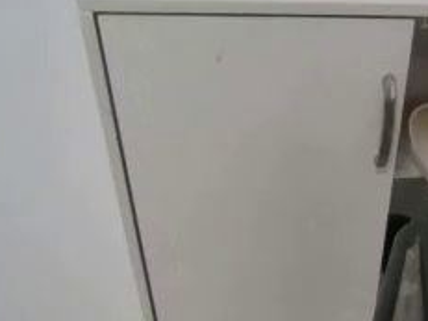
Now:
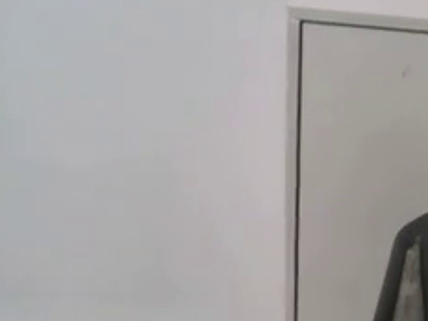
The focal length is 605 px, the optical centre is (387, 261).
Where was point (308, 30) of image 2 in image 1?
[105, 22]
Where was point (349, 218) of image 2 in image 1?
[192, 215]
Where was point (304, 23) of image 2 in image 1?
[99, 14]
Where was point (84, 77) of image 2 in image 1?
out of view
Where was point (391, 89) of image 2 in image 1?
[209, 77]
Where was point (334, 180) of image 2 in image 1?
[167, 178]
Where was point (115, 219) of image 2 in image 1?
out of view
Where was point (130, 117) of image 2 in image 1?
out of view
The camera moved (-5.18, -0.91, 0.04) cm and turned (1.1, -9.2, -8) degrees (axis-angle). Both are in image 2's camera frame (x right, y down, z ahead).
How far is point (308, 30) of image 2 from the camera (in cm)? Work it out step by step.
Match in image 1: (105, 22)
Lens distortion: small
Without the rotation = (105, 22) rotated by (-1.1, 9.2, 8) degrees = (249, 20)
Shift in x = 249 - 308 = -59 px
Pixels from centre = 249 - 387 = -138 px
Depth = (focal length * move right - pixels from centre * move ahead) / shift = (605 * (-5.18) - (-138) * 0.04) / (-59) = (-3133.9 - (-5.52)) / (-59) = -3128.38 / (-59) = 53.0 cm
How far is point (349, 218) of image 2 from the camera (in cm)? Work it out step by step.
Match in image 1: (192, 215)
Lens distortion: small
Without the rotation = (192, 215) rotated by (-1.1, 9.2, 8) degrees = (302, 209)
Shift in x = 302 - 349 = -47 px
Pixels from centre = 302 - 387 = -85 px
Depth = (focal length * move right - pixels from centre * move ahead) / shift = (605 * (-5.18) - (-85) * 0.04) / (-47) = (-3133.9 - (-3.4)) / (-47) = -3130.5 / (-47) = 66.6 cm
